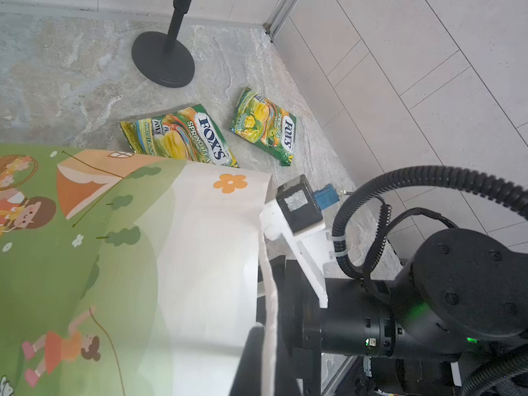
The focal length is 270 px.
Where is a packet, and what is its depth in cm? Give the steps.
Pixel: (181, 134)
Opposite edges: (119, 121), (222, 136)
Size in pixels = sqrt((222 - 119)^2 + (136 - 121)^2) = 104 px
Actual size: about 16.6 cm
Depth = focal length * actual size / size in pixels = 270 * 16.6 / 104 = 43.1 cm
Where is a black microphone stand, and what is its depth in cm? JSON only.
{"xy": [162, 57], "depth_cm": 49.6}
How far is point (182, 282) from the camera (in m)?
0.151
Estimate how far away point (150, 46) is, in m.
0.491
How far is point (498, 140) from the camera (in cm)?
52.4
